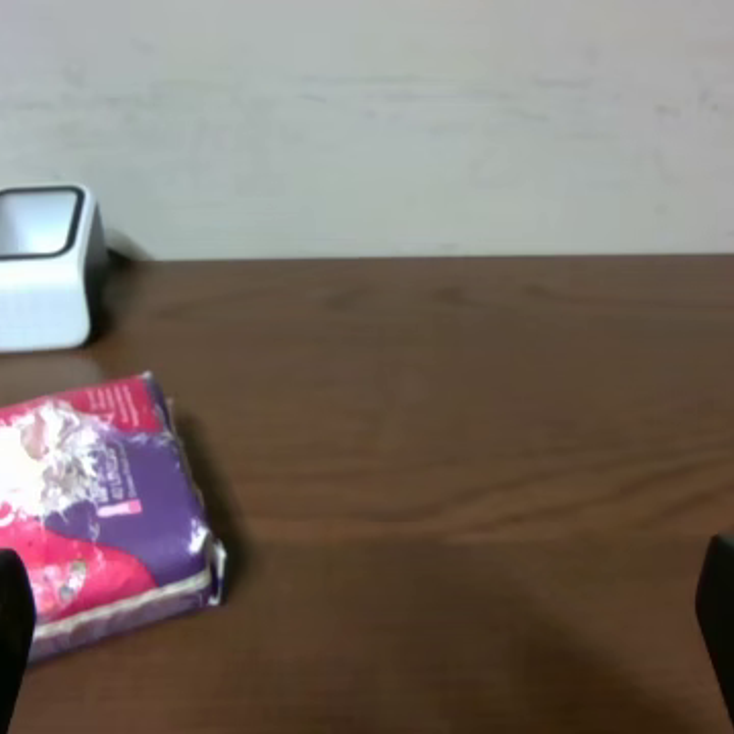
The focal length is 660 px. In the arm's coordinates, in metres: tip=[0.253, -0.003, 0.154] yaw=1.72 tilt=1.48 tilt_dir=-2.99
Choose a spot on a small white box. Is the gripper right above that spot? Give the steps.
Small white box: at (35, 257)
Going straight down, the gripper lands: below the picture
Gap right in the picture ~ -0.223 m
Gap up in the picture ~ 0.363 m
Picture right, in the arm's axes = (cos(yaw), sin(yaw)) = (cos(1.72), sin(1.72)) = (-0.149, 0.989)
Picture up, in the arm's axes = (-sin(yaw), cos(yaw)) = (-0.989, -0.149)
Move = gap right * picture right + gap up * picture up = -0.223 * (-0.149, 0.989) + 0.363 * (-0.989, -0.149) = (-0.326, -0.275) m
New position = tip + move = (0.253, -0.003) + (-0.326, -0.275) = (-0.073, -0.278) m
Distance to move = sqrt((-0.326)**2 + (-0.275)**2) = 0.426 m
Lined up (within 0.02 m)? 0.426 >= 0.02, so no
